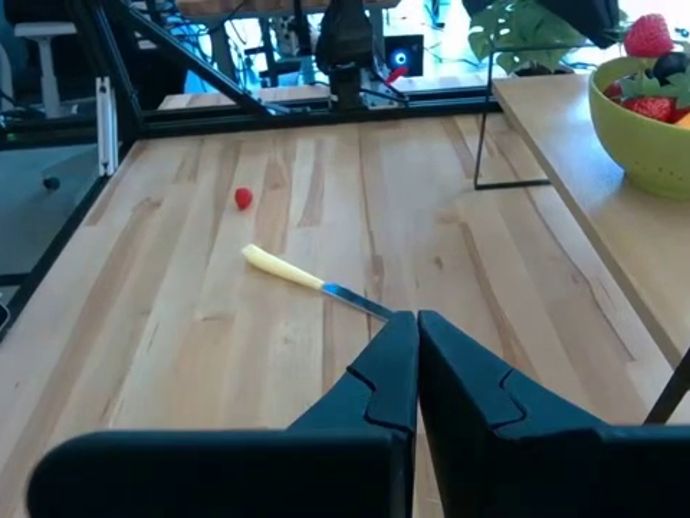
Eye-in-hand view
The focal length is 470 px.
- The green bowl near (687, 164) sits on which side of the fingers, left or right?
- Right.
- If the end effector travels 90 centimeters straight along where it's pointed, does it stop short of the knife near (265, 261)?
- Nope.
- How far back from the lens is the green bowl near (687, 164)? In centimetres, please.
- 28.6 centimeters.
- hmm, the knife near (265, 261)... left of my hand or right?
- Left.
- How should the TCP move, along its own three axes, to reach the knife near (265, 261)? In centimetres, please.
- Left: 13.7 centimeters, down: 12.8 centimeters and forward: 38.3 centimeters.
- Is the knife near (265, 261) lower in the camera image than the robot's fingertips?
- Nope.
